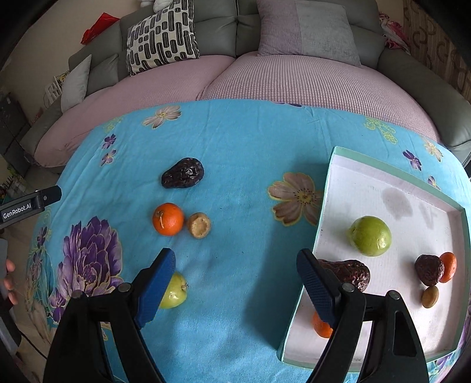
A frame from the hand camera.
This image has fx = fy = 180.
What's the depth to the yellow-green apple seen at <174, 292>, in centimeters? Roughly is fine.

It's about 14 centimeters away.

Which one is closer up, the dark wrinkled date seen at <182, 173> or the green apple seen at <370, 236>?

The closer one is the green apple.

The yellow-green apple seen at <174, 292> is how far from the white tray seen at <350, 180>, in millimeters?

Just about 235 millimeters.

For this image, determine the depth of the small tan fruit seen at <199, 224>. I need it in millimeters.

178 millimeters, roughly.

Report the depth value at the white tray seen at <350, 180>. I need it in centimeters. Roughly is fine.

20 centimeters or so.

